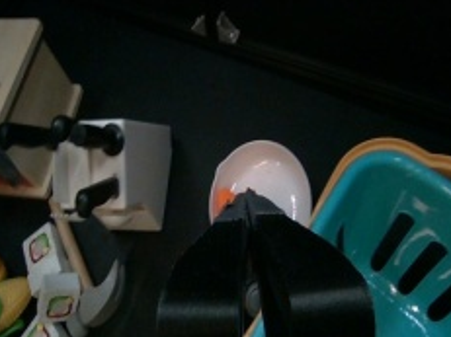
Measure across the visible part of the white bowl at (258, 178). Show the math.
True size ≈ 11.2 cm
Opposite edges: (214, 181), (309, 183)
Apparent size = √((309 - 214)² + (183 - 181)²) = 95 px
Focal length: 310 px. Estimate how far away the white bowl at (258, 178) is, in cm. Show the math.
Depth = focal length × true size / apparent size = 310 × 11.2 / 95 = 36.5 cm
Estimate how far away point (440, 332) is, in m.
0.304
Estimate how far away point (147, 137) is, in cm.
34.9
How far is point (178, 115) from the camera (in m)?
0.458
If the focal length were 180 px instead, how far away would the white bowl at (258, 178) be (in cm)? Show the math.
Depth = focal length × true size / apparent size = 180 × 11.2 / 95 = 21.2 cm
